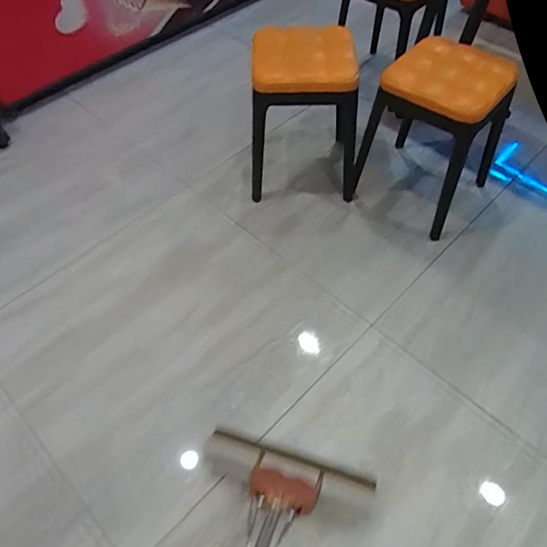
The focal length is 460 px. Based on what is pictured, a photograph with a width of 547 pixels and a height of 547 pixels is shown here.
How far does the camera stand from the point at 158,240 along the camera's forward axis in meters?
1.47

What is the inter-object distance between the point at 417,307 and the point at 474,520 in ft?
1.71

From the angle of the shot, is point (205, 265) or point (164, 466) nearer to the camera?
point (164, 466)

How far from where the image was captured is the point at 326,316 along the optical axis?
124.7 cm

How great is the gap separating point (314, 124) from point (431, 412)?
1081mm

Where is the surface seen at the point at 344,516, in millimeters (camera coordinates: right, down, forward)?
(143, 487, 917)

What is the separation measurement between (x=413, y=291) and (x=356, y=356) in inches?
10.54

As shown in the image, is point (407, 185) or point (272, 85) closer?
point (272, 85)

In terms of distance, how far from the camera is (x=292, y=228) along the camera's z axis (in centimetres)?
145.2

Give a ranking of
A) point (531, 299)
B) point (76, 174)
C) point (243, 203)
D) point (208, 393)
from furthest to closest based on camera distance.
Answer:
point (76, 174) → point (243, 203) → point (531, 299) → point (208, 393)

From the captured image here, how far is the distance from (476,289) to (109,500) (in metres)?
1.07

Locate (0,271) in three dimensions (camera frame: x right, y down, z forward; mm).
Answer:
(-815, -7, 1371)

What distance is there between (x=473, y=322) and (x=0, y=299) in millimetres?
1308

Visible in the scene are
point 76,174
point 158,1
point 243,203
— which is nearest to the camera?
point 243,203

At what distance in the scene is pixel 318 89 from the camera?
46.14 inches

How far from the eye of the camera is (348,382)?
1134 millimetres

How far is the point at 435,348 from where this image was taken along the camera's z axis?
1179 millimetres

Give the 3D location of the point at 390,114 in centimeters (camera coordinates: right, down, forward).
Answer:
(40.9, -55.6, 160.3)

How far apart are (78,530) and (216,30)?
1916 mm

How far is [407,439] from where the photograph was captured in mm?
1056

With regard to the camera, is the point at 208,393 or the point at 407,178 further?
the point at 407,178

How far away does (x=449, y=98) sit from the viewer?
1160mm

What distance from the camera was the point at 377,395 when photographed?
1110 millimetres
